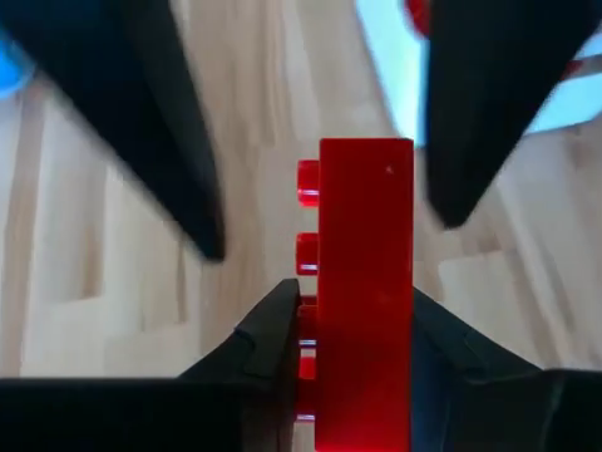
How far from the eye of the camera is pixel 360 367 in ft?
0.26

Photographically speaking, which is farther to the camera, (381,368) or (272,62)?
(272,62)

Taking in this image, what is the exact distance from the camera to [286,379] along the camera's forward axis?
0.239ft

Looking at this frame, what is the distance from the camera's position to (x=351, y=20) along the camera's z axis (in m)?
0.27

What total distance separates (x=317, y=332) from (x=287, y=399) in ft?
0.05

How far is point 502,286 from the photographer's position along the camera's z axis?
0.19 m

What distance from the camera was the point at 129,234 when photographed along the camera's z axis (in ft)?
0.74

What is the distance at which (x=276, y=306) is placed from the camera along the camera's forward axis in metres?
0.09

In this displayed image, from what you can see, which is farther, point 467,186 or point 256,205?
point 256,205

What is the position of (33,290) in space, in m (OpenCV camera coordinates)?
(-0.145, 0.035, 0.221)

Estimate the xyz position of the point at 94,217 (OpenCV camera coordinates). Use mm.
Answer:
(-118, -5, 233)

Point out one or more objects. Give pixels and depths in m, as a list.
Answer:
- red brick (365, 271): 0.082 m

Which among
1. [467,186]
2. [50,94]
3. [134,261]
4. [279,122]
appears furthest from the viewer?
[50,94]

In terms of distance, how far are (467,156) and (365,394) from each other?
0.05 metres

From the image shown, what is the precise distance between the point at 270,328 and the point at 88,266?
183mm

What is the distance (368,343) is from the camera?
8.0 cm

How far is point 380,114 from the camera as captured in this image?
0.24 meters

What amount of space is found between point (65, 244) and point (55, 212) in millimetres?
22
